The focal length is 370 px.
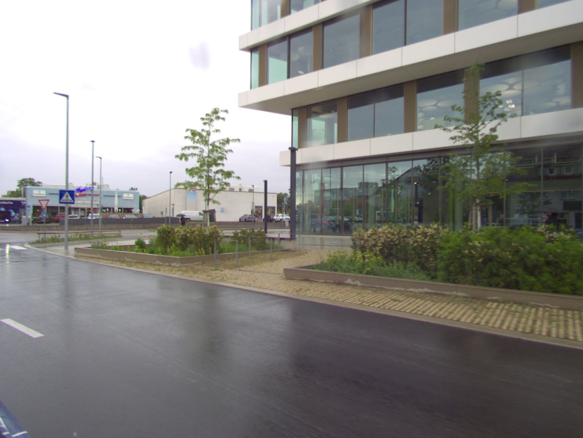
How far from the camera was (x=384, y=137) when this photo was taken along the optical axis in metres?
23.0

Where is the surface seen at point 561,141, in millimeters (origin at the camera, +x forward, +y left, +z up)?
(18243, -13064, 3641)

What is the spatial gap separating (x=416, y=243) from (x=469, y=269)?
2.98 metres

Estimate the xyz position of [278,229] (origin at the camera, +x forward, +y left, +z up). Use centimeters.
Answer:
(6021, 223, -156)

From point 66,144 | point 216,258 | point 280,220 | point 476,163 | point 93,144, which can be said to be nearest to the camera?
point 476,163

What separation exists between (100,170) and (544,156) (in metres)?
40.2

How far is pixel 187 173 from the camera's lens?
16.5 meters

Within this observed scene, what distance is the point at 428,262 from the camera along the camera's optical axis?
1017 centimetres

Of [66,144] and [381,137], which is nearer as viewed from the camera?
[66,144]

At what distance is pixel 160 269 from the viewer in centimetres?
1112

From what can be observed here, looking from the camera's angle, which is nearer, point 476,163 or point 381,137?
point 476,163

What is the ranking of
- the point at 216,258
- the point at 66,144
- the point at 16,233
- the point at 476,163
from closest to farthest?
1. the point at 476,163
2. the point at 216,258
3. the point at 66,144
4. the point at 16,233

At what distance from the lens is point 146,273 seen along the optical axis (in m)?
10.9

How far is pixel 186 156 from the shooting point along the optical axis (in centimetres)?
1737

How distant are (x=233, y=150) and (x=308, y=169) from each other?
11550 mm

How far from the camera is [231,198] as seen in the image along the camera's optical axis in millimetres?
77484

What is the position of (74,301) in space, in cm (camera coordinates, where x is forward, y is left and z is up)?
(1982, 1179, -431)

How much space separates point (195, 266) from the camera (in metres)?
11.7

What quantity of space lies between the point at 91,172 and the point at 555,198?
107 ft

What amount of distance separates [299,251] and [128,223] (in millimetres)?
44372

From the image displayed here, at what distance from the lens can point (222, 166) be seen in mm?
17832

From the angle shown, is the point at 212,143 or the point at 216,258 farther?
the point at 212,143

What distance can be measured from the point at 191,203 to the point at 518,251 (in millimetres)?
69838
